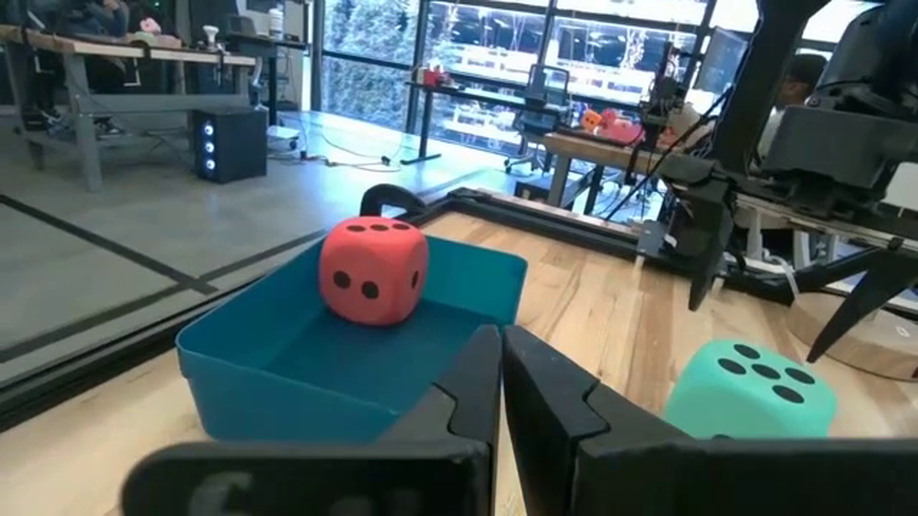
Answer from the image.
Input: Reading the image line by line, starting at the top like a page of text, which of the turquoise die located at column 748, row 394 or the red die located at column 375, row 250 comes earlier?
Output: the red die
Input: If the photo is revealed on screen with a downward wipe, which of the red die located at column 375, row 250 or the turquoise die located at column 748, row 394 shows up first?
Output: the red die
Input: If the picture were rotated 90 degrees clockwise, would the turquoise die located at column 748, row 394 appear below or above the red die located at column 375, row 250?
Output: below
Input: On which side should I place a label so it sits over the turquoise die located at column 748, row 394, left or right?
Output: right
